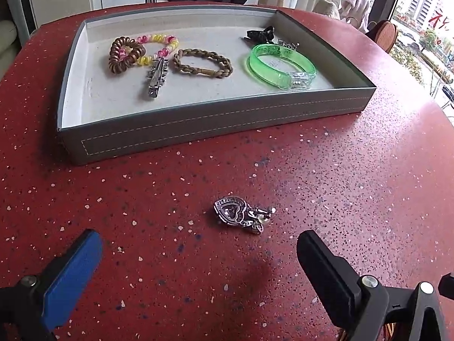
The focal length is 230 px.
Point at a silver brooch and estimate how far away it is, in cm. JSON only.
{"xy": [231, 209], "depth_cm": 13.4}
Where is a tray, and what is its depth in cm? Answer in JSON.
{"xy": [225, 103], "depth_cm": 14.4}
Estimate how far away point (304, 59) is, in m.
0.232
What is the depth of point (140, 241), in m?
0.124
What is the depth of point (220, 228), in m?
0.132
